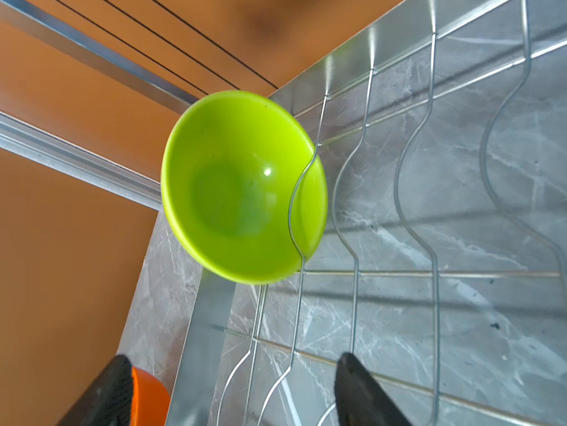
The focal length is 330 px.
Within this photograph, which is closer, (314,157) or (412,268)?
(412,268)

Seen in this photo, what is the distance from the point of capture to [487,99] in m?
0.201

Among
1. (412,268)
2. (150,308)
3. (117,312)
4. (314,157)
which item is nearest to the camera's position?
(412,268)

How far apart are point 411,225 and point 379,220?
2.2 cm

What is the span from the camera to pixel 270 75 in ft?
1.179

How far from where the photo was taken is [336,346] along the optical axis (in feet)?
0.733

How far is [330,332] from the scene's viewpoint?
230mm

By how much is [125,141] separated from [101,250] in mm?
215

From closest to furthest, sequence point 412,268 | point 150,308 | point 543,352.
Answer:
point 543,352 < point 412,268 < point 150,308

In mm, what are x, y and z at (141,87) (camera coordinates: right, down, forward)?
(-111, -91, 236)

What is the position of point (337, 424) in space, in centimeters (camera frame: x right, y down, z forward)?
(2.8, 11.3, 20.7)

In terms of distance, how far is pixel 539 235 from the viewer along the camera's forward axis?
161mm

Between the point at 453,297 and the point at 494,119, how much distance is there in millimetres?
91

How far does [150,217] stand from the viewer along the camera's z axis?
0.672 m

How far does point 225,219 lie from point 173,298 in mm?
262

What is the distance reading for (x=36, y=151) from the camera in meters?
0.534

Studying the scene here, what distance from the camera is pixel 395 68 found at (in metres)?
0.262

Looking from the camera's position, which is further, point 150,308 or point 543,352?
point 150,308

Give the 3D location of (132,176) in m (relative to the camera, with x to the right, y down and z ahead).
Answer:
(-0.315, -0.071, 0.633)

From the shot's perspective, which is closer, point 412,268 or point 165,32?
point 412,268

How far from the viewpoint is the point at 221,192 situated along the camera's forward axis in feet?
0.729

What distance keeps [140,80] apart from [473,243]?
0.234 metres

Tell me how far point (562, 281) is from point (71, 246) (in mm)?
654
